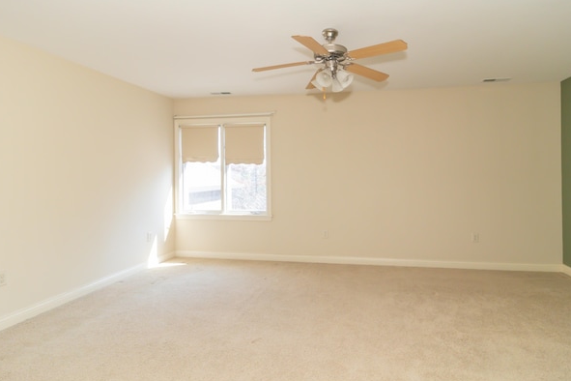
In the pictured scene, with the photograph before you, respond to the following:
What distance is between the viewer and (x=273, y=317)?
3256 millimetres

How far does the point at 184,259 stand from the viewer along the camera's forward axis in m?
5.47

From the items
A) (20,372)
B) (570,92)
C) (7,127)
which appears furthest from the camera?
(570,92)

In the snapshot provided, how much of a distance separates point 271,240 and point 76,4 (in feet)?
12.5

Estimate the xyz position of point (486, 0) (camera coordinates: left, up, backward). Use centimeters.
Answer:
(-136, 128, -246)

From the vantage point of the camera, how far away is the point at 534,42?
3247 millimetres

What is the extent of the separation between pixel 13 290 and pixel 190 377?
1.96 metres

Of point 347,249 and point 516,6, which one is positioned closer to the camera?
point 516,6

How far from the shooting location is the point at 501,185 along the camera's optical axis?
486 cm

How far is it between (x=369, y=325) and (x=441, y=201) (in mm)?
2596

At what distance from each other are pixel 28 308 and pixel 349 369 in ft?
9.40

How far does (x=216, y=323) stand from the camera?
3.13 meters

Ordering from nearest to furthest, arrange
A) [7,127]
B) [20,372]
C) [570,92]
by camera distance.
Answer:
1. [20,372]
2. [7,127]
3. [570,92]

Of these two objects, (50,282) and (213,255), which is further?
(213,255)

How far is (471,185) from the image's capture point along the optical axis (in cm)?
493

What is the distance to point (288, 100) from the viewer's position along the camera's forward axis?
5.34 meters

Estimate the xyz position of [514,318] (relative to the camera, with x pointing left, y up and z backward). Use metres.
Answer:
(-2.01, -1.13, -3.21)

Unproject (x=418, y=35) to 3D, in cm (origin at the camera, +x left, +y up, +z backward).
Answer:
(-113, 132, -308)

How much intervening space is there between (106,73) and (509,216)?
211 inches

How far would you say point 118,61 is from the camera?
145 inches

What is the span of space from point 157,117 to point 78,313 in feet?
9.52

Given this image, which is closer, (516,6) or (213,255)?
(516,6)

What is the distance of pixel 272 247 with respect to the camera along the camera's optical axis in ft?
17.9
